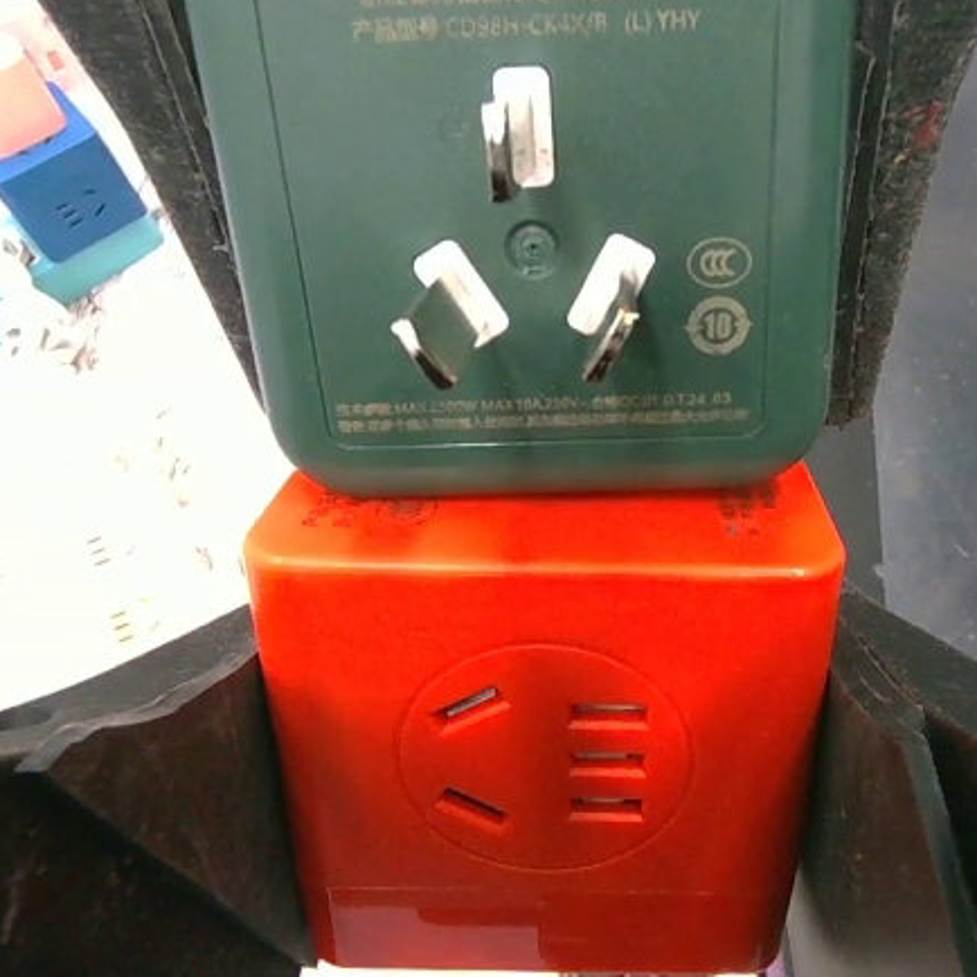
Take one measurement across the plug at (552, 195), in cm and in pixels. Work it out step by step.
Real size ~ 5.4 cm
Endpoints: (226, 195), (840, 195)
Size in pixels = 840 - 226 = 614 px
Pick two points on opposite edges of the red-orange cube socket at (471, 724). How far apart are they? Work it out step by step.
Real size ~ 5.7 cm
Endpoints: (276, 728), (814, 718)
Size in pixels = sqrt((814 - 276)**2 + (728 - 718)**2) = 538 px
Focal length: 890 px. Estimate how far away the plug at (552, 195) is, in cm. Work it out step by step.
Distance from the camera = focal length * real size / size in pixels = 890 * 5.4 / 614 = 7.8 cm
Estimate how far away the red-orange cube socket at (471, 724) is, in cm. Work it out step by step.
Distance from the camera = focal length * real size / size in pixels = 890 * 5.7 / 538 = 9.4 cm
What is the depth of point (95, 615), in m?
0.44
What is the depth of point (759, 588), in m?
0.08
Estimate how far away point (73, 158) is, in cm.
45.6
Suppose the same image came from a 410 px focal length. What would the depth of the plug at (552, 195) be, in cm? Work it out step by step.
Distance from the camera = focal length * real size / size in pixels = 410 * 5.4 / 614 = 3.6 cm
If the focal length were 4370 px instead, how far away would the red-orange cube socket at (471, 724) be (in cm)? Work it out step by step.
Distance from the camera = focal length * real size / size in pixels = 4370 * 5.7 / 538 = 46.3 cm
